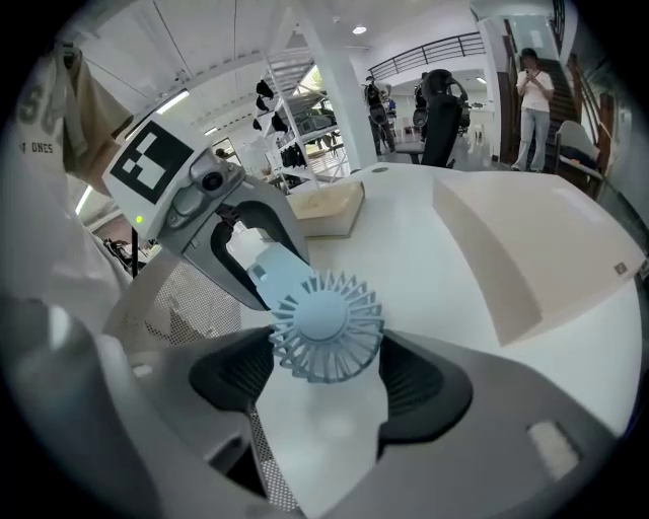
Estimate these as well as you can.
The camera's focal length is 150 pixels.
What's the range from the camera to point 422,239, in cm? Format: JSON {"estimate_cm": 19.4}
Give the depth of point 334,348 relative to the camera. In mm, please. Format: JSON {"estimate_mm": 73}
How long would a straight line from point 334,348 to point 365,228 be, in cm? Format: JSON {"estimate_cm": 20.9}
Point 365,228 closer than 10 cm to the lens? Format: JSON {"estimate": false}
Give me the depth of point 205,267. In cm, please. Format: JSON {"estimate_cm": 11.7}
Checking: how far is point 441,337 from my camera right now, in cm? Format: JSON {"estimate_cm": 10.7}
